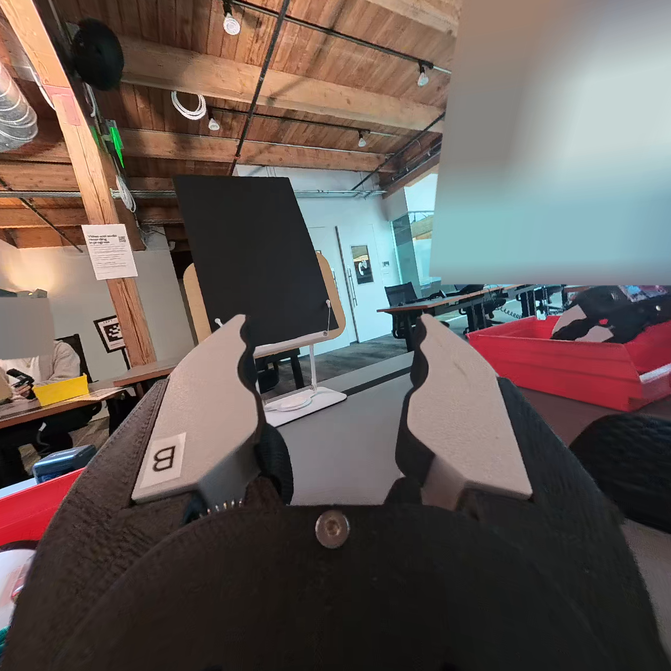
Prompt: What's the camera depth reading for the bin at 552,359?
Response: 46.2cm

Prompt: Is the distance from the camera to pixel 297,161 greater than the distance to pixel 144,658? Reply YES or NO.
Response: YES

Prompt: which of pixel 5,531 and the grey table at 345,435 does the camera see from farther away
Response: the grey table at 345,435

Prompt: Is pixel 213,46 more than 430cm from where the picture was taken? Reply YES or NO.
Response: NO

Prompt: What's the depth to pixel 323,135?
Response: 431.4cm

